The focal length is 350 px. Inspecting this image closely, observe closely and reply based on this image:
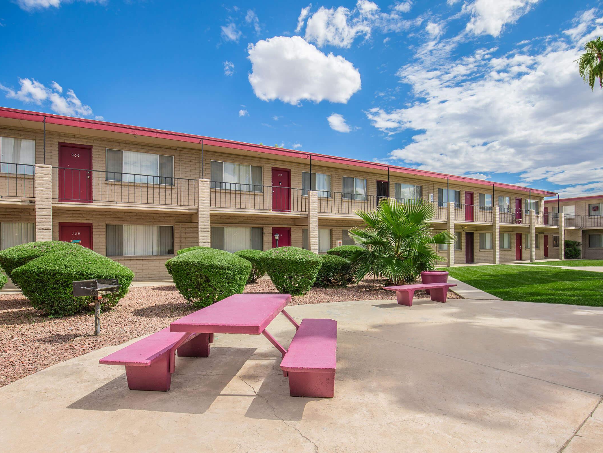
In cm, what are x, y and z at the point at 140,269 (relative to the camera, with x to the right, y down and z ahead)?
(-663, 177, 1433)

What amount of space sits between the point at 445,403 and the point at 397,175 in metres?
18.9

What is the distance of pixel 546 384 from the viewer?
3576 mm

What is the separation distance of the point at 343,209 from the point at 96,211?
38.5 feet

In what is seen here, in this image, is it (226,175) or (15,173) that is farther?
(226,175)

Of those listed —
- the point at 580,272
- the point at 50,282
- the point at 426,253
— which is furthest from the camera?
the point at 580,272

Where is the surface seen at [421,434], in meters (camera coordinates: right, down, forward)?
(0.92, 1.59, 2.67)

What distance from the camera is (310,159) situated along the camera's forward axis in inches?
648

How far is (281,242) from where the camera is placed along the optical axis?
706 inches

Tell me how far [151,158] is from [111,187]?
202 centimetres

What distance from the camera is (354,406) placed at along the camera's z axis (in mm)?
3134

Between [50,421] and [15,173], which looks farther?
[15,173]

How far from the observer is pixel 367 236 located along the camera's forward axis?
10442mm

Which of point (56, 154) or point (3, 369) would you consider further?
point (56, 154)

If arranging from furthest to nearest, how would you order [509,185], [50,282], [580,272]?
[509,185] → [580,272] → [50,282]

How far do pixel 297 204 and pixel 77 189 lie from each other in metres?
9.44

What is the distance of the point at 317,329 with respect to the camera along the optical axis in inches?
174

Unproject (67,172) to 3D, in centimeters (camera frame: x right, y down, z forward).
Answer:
(-891, -206, 1323)

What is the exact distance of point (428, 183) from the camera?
22658mm

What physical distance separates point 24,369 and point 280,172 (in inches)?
572

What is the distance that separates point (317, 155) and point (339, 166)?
180cm

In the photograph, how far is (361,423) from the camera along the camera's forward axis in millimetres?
2853

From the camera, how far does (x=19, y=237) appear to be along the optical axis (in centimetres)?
1277
